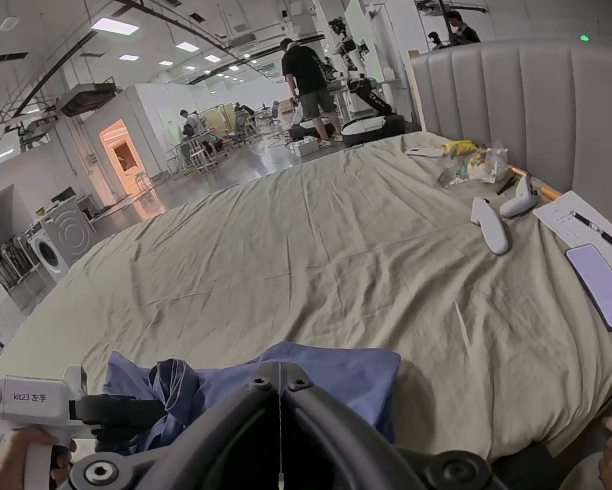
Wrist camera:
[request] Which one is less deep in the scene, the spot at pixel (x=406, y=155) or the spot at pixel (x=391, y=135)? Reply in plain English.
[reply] It looks like the spot at pixel (x=406, y=155) is nearer.
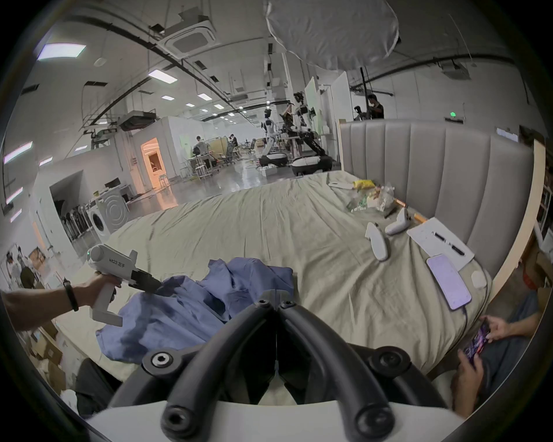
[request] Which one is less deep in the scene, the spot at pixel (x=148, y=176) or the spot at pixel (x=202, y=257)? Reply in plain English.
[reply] It looks like the spot at pixel (x=202, y=257) is nearer.
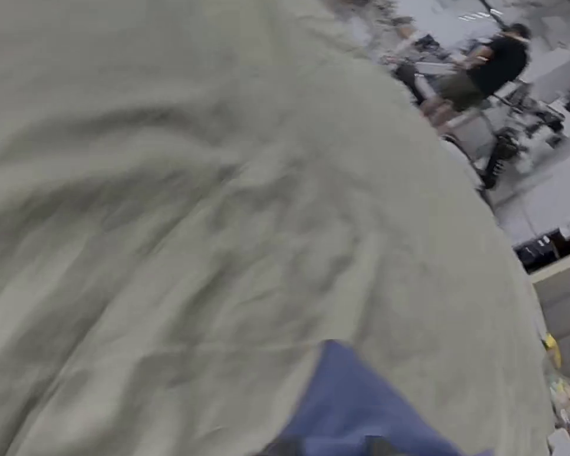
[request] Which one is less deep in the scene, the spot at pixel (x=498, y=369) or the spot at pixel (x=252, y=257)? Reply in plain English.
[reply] It looks like the spot at pixel (x=252, y=257) is nearer.
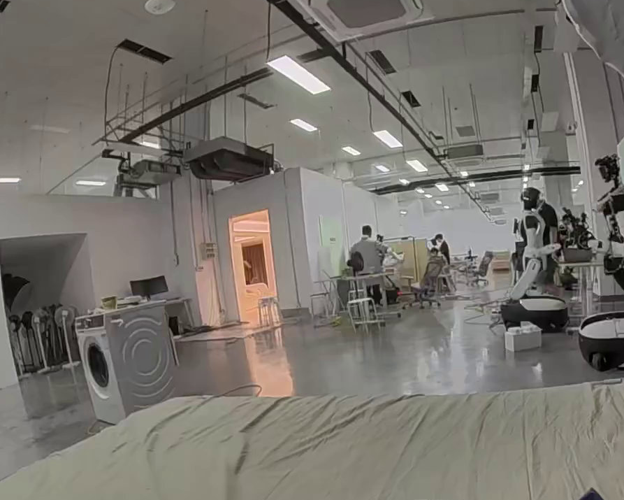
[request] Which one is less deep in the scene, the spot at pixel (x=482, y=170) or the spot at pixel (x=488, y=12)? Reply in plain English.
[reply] It looks like the spot at pixel (x=488, y=12) is nearer.
